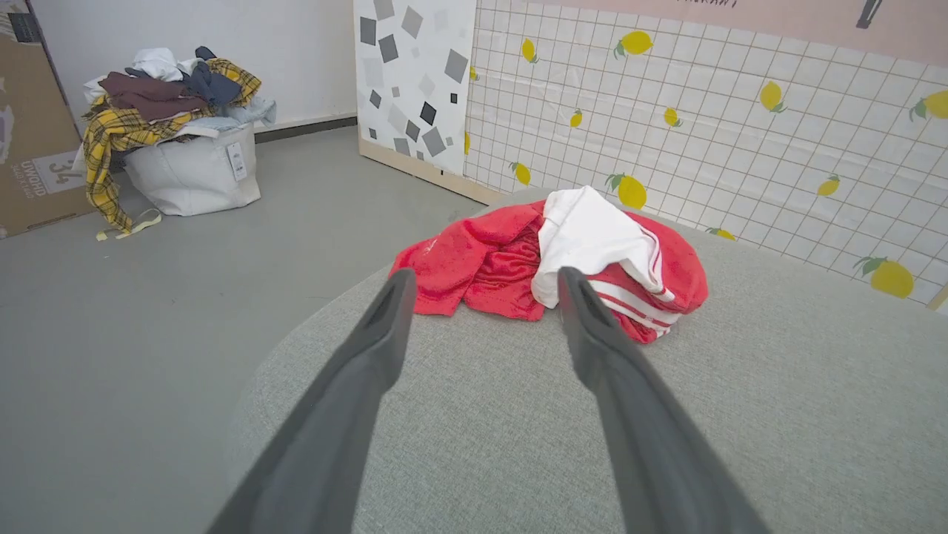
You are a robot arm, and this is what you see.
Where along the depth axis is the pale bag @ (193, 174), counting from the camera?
approx. 101.4cm
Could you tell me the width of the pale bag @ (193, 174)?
approx. 22.1cm
